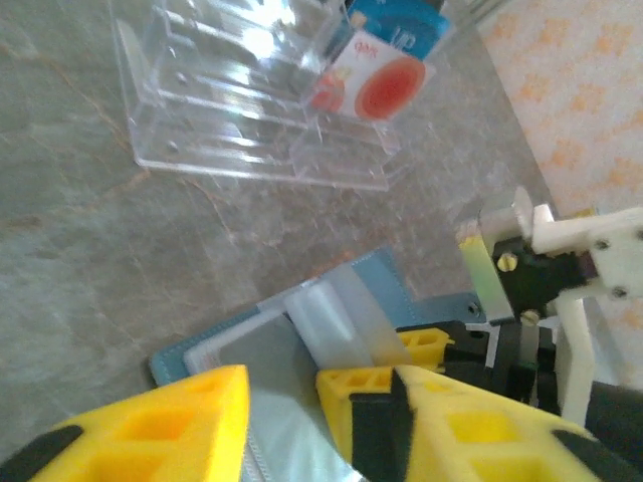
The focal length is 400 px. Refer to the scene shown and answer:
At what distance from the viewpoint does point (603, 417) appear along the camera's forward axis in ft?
0.438

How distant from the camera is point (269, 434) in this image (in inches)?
6.67

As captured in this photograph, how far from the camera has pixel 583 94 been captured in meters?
0.659

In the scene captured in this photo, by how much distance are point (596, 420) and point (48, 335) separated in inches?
7.61

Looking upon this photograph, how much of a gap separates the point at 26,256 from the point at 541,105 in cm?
80.2

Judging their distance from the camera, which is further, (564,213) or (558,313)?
(564,213)

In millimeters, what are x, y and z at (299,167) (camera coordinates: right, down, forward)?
(-11, -49, 259)

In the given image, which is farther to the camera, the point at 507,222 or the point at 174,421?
the point at 507,222

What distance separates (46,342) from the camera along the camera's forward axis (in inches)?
5.49

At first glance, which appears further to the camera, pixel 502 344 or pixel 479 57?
pixel 479 57

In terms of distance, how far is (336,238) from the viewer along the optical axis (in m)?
0.260

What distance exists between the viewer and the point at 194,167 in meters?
0.206

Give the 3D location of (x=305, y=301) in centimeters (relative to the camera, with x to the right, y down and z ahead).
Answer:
(-0.5, 2.9, 19.5)

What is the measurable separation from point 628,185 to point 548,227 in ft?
2.151

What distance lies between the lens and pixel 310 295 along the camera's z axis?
19.5 cm

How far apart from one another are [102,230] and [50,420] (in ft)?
0.240

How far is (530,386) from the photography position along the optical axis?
147mm

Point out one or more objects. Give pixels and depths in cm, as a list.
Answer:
- pale card (374, 84): 26.0 cm
